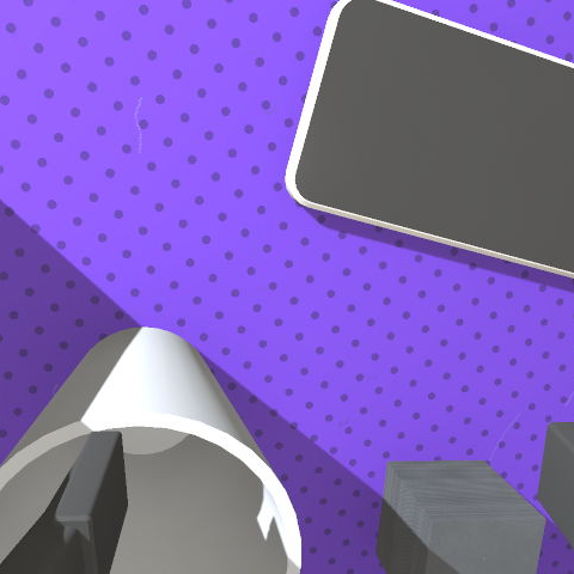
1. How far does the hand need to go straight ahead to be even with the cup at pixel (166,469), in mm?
The forward distance from the fingertips along the gripper's axis to the cup at pixel (166,469) is 86 millimetres.
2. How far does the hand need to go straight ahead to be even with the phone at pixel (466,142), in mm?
The forward distance from the fingertips along the gripper's axis to the phone at pixel (466,142) is 118 millimetres.
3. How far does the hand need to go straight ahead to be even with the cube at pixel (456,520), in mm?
The forward distance from the fingertips along the gripper's axis to the cube at pixel (456,520) is 73 millimetres.
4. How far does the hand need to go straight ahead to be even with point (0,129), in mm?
The forward distance from the fingertips along the gripper's axis to point (0,129) is 105 millimetres.
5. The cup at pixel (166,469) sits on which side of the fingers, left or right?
The cup at pixel (166,469) is positioned to the gripper's left.
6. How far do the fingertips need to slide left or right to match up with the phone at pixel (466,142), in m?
The left/right displacement of the phone at pixel (466,142) relative to the tool tip is 0.061 metres right.
